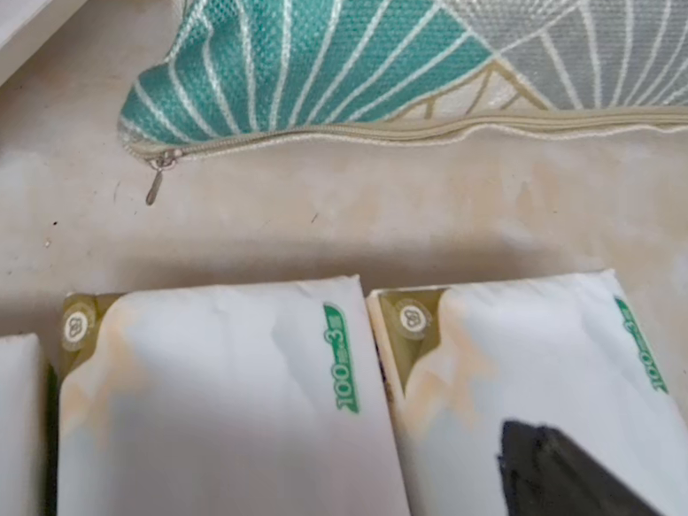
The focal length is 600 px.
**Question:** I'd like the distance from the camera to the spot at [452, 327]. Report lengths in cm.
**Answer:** 18.9

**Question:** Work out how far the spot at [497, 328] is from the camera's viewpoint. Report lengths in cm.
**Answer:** 19.4

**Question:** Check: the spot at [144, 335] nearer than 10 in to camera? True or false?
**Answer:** True

